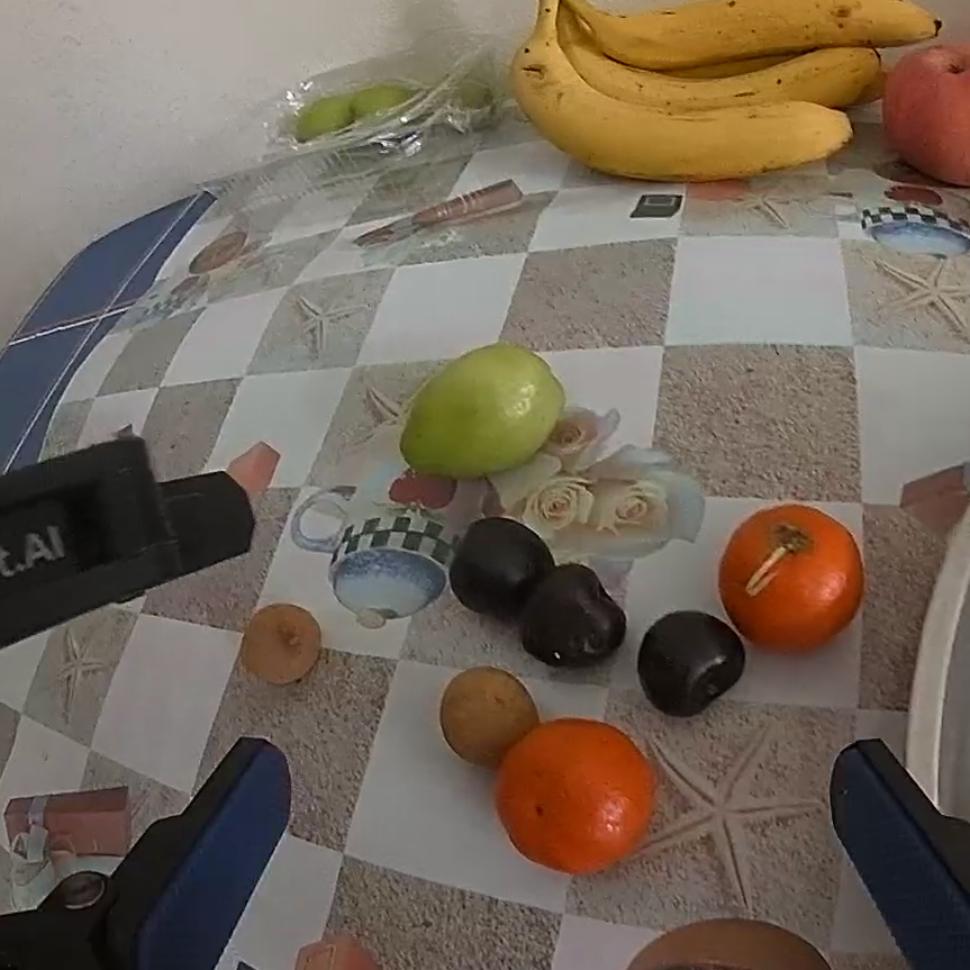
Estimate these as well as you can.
Prompt: If the robot collected items in top-down order as shown in the photo, which of the green fruit @ x=487, y=411 or the small brown round fruit @ x=487, y=706 would be collected later?
Response: the small brown round fruit

Prompt: A curtain is lowered over the photo from its top edge. Which of the green fruit @ x=487, y=411 or the small brown round fruit @ x=487, y=706 gets covered first?
Response: the green fruit

